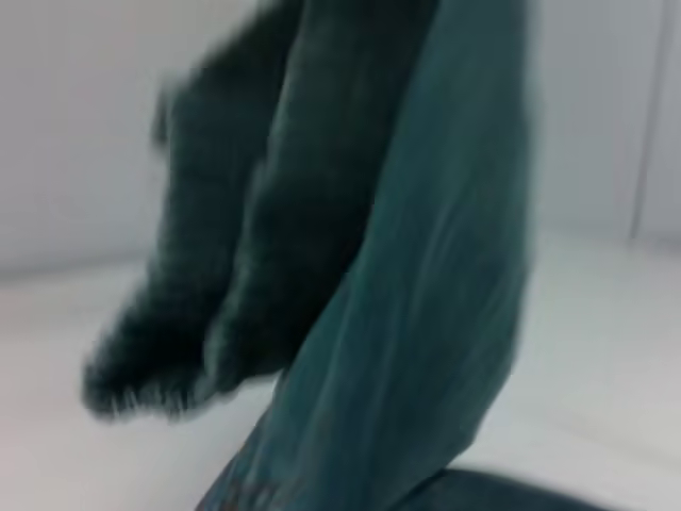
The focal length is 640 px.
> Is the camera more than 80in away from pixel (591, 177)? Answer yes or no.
no
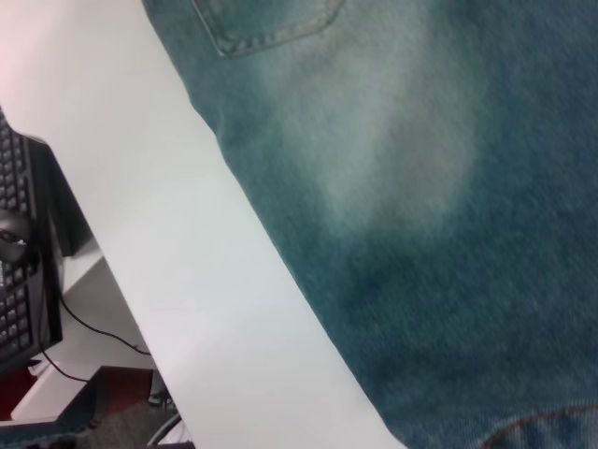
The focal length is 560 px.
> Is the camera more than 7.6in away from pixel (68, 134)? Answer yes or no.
yes
